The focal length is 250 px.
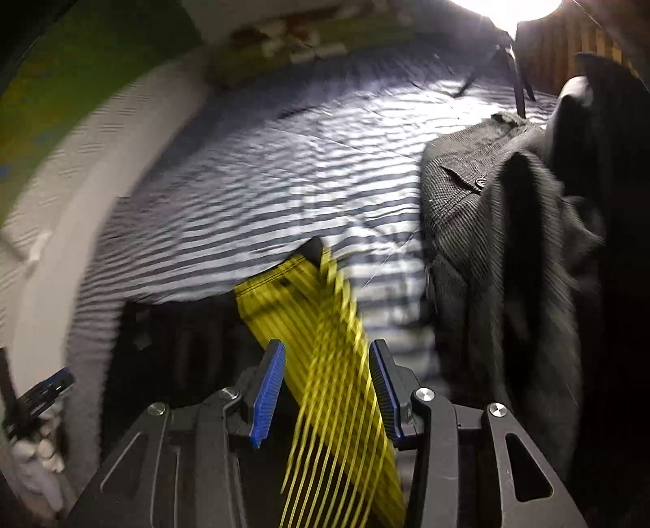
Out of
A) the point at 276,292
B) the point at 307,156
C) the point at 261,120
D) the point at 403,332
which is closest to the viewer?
the point at 403,332

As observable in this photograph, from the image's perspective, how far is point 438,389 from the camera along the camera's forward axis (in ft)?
0.58

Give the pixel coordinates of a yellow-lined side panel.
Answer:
(325, 324)

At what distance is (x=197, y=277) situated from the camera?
14.06 inches

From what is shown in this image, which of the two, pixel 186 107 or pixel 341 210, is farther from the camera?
pixel 186 107

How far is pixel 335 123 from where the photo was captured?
0.42 meters

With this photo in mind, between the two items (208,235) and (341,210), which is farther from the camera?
(208,235)

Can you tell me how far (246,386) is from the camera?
8.1 cm

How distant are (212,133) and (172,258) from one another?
54.2cm

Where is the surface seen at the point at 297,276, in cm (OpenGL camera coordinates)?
(-3.1, 0.7, -26.0)

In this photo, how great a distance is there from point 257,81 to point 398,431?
53.56 inches

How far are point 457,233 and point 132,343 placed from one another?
464 mm

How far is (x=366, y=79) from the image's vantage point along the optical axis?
0.50 m

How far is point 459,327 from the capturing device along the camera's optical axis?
0.573 ft

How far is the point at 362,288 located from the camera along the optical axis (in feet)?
0.81

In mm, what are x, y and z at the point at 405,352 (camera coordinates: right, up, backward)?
(66, -57, -200)

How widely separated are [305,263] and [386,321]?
104 millimetres

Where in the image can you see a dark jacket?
[508, 243]

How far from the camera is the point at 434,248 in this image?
0.22 metres
